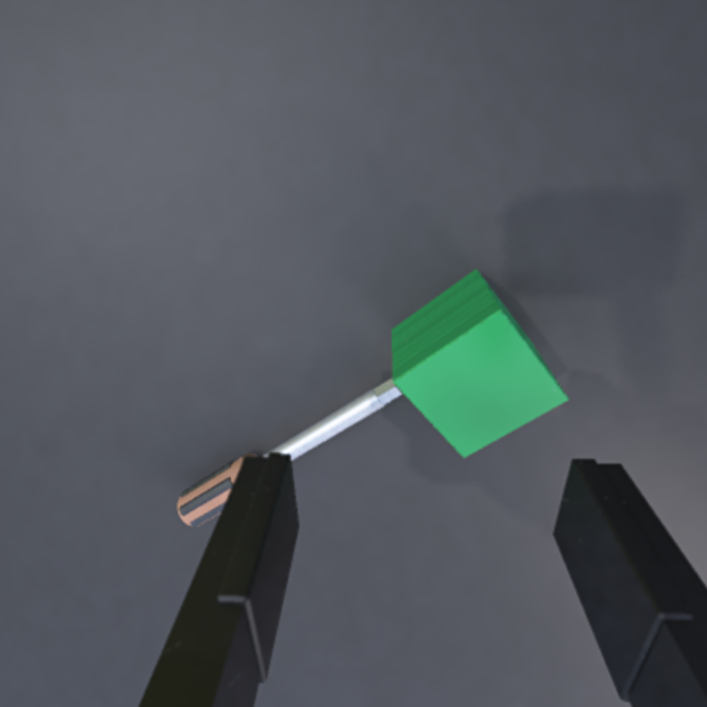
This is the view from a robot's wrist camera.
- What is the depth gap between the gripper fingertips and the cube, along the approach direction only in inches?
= 1.7
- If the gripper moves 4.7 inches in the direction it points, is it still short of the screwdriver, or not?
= no
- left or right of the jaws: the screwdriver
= left
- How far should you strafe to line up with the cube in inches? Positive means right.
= +0.7
